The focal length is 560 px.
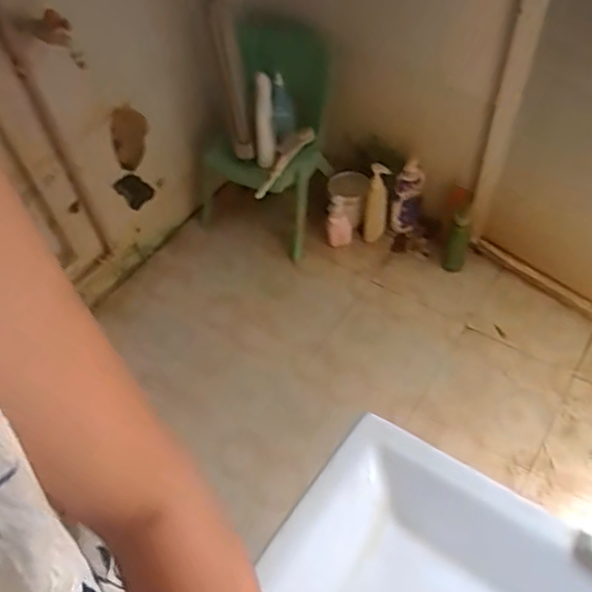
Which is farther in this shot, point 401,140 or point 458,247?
point 401,140

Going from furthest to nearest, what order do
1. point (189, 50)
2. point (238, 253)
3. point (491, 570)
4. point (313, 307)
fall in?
point (238, 253)
point (313, 307)
point (189, 50)
point (491, 570)

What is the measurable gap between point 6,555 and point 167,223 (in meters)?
1.505

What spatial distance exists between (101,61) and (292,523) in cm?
135.4

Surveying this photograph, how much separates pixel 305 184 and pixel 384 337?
0.502 metres

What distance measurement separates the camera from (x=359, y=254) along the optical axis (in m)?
1.657

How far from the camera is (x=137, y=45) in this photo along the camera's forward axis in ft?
4.634

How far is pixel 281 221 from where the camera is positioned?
1.714 metres

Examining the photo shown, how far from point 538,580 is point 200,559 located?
0.279m

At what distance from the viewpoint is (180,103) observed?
58.26 inches

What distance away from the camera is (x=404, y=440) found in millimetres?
471

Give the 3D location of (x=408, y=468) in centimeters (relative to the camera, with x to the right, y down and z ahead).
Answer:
(9.5, 14.5, 45.7)

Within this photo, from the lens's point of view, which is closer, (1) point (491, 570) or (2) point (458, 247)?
(1) point (491, 570)

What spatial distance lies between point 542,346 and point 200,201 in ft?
3.533

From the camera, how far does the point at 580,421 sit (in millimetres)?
1267

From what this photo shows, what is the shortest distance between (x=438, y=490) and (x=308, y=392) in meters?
0.946

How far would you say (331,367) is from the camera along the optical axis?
1.428 meters

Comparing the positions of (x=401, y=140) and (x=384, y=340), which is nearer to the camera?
(x=384, y=340)

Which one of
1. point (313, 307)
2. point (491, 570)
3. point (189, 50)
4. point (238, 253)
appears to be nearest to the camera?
point (491, 570)

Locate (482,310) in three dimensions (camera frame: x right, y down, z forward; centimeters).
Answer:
(50.4, 4.1, 148.3)

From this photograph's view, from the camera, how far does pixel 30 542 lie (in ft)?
0.662

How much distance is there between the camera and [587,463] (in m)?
1.181

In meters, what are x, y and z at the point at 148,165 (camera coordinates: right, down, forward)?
(-0.385, -0.344, 1.563)
